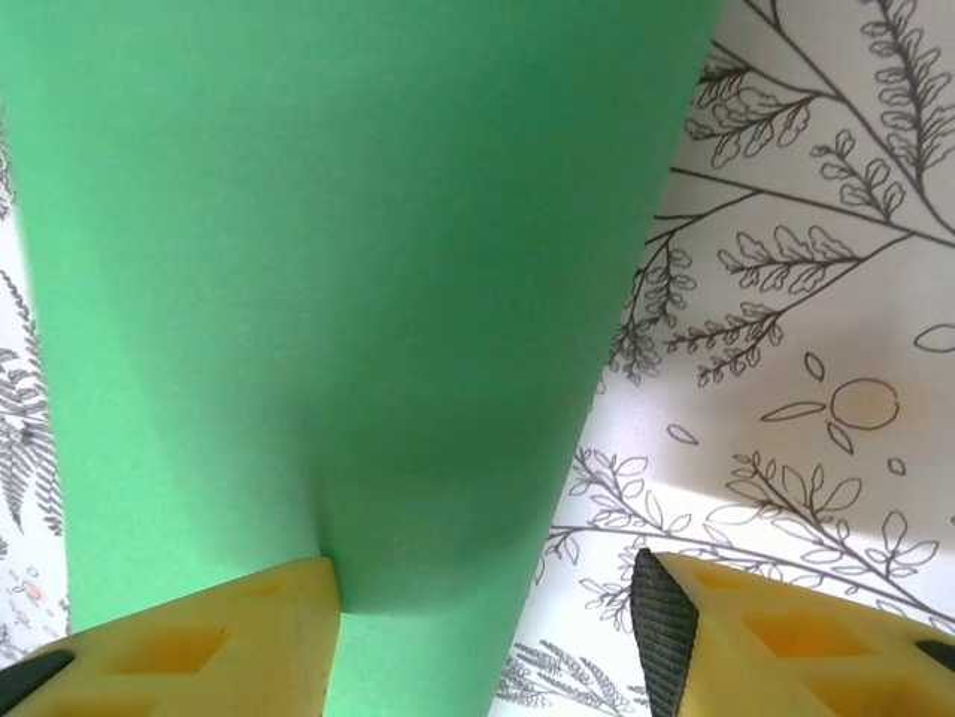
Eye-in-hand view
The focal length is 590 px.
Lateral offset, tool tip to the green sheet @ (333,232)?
left: 18 mm
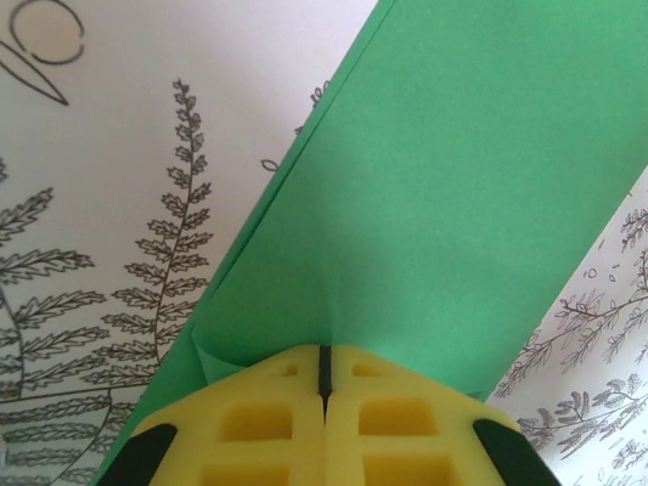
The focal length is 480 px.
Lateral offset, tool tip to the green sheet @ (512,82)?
right: 37 mm
